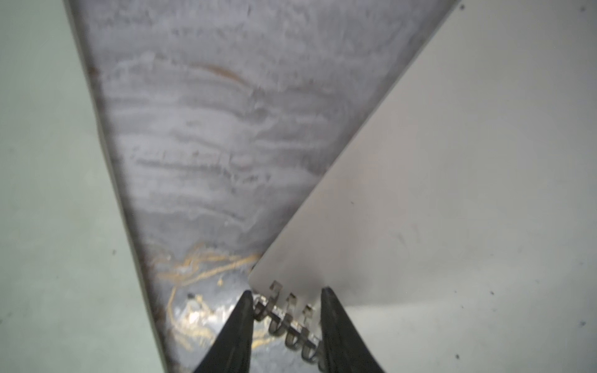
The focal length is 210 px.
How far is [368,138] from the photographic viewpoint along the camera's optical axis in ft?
0.291

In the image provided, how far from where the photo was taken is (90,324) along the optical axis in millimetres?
105

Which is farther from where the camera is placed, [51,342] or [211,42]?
[51,342]

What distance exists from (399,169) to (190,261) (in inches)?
4.10

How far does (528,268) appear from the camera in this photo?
9.5 cm

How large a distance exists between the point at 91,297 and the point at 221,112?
10.7 centimetres

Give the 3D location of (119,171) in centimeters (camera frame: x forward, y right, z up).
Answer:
(9.4, -7.7, 0.5)

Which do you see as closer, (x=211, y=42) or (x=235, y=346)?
(x=235, y=346)

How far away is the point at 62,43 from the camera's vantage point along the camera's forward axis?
0.281 feet

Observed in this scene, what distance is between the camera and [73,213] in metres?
0.096

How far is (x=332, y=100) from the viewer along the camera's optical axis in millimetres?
88

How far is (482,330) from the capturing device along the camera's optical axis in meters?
0.101

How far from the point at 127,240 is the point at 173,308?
0.039m

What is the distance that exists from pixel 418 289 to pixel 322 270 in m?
0.046

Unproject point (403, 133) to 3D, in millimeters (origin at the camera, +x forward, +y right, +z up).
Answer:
(88, 48, 19)

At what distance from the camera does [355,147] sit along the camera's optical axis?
0.089m

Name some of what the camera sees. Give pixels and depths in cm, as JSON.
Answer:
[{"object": "metal coil", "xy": [290, 318], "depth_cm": 9.7}]

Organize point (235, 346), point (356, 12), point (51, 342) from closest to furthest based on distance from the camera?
point (235, 346) → point (356, 12) → point (51, 342)
